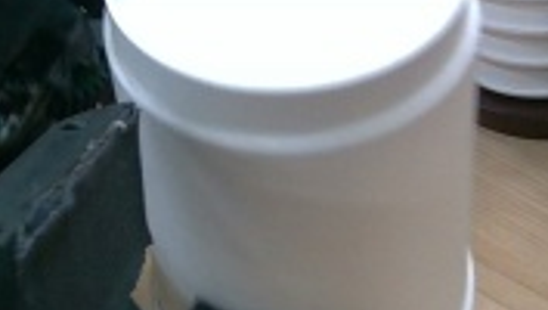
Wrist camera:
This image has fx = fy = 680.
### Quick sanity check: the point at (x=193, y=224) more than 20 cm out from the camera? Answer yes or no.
No

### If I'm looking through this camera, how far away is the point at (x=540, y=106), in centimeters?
Around 26.2 cm.

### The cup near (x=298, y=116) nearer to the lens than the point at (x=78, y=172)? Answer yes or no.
No

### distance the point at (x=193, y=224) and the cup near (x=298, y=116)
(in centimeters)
Approximately 3.5 cm.

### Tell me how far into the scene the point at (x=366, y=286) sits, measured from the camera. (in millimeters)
It's 139 mm away.

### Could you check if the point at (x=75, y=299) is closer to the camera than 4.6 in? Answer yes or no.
Yes

